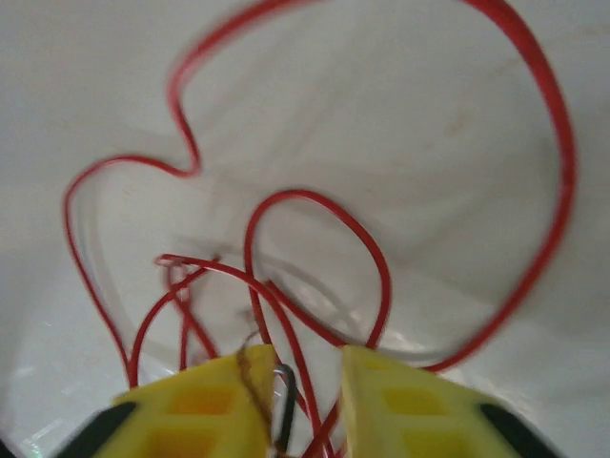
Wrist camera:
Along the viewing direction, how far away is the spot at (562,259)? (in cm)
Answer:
~9.6 cm
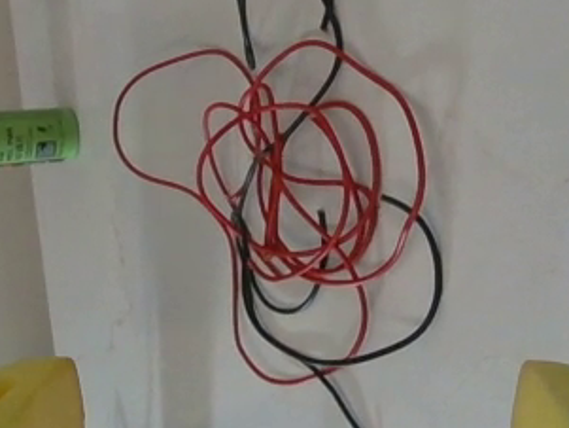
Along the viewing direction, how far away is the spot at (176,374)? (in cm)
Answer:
~57.8 cm
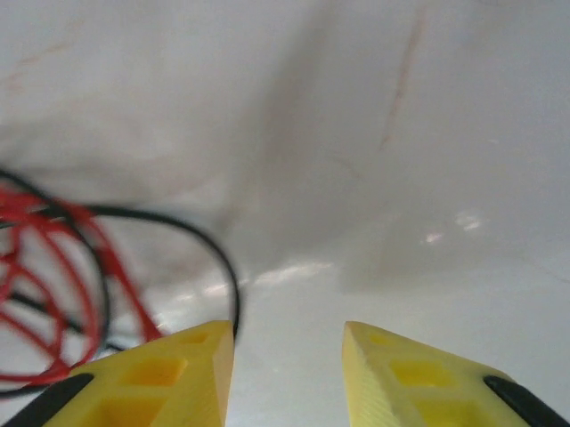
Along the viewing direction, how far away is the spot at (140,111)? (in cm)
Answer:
~9.4 cm
